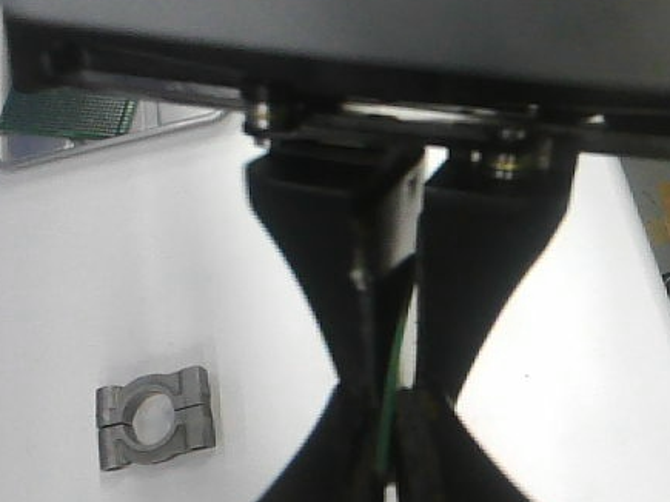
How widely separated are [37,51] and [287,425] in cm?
27.1

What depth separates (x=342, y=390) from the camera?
0.112 metres

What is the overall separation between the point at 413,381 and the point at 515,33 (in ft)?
0.332

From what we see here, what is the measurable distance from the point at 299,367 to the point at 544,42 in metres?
0.302

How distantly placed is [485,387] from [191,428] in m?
0.132

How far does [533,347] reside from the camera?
334mm

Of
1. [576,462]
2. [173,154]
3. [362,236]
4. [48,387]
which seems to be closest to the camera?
[362,236]

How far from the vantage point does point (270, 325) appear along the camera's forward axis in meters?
0.363

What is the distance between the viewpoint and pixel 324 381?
1.144 feet

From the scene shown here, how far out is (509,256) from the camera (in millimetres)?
121

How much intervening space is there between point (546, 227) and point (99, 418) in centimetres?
28.5

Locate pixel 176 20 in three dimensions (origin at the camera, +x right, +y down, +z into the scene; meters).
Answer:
(-0.014, -0.020, 0.070)

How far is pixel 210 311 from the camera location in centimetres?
37.2

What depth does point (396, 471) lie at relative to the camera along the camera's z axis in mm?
119

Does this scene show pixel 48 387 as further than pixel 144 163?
No

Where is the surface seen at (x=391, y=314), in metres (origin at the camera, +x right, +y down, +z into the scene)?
(0.010, 0.012, 0.137)

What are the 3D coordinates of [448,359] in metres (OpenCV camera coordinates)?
(0.021, 0.020, 0.139)

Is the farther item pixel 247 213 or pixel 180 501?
pixel 247 213

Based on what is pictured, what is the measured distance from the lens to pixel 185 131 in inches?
16.16

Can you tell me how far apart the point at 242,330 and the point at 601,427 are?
0.169 m

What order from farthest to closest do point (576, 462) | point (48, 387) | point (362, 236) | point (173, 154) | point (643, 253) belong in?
point (173, 154)
point (48, 387)
point (643, 253)
point (576, 462)
point (362, 236)

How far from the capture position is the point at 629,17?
59 millimetres

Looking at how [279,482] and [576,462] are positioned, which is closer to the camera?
[279,482]
